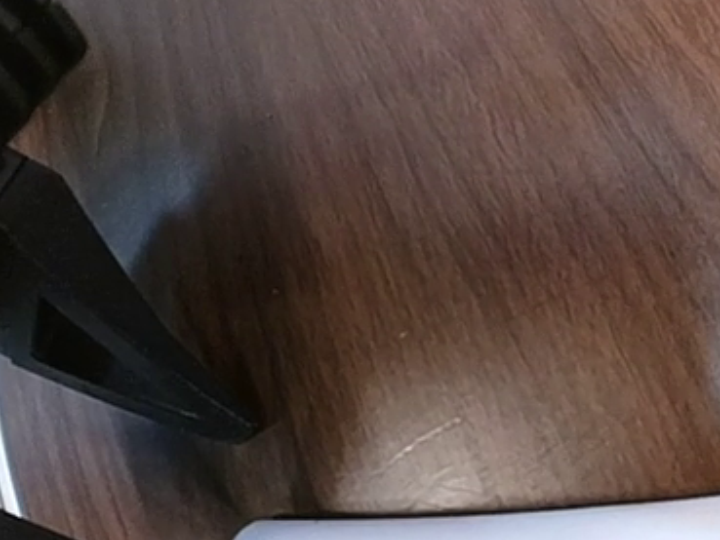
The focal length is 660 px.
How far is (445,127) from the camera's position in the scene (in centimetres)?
15.1

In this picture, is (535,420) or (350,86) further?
(350,86)

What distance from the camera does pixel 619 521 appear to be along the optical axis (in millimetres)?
107

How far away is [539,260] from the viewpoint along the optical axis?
0.443 ft

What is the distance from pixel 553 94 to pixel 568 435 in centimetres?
7.4

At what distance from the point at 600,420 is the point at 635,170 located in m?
0.052

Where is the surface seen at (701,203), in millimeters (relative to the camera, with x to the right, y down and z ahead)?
(68, -14, 120)

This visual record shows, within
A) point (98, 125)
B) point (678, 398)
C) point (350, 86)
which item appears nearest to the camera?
point (678, 398)

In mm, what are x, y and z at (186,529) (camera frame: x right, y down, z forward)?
(-50, 71, 172)

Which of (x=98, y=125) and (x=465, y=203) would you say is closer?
(x=465, y=203)

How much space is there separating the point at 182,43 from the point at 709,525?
0.651 ft

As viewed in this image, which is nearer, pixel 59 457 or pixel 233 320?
pixel 233 320

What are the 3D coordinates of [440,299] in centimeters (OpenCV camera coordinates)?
(1.8, 0.6, 14.5)

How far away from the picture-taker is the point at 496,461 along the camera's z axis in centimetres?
13.2

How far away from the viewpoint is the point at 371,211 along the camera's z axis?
157mm

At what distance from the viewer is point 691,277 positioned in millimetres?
119

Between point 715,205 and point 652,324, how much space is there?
28 mm

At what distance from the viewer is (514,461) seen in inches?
5.14

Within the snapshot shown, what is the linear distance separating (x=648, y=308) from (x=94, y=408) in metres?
0.164

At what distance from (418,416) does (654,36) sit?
0.327 feet

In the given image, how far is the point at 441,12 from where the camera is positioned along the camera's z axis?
15.7cm

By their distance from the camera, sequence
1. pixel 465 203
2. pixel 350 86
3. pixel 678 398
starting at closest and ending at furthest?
1. pixel 678 398
2. pixel 465 203
3. pixel 350 86

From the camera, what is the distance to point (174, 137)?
0.197 meters
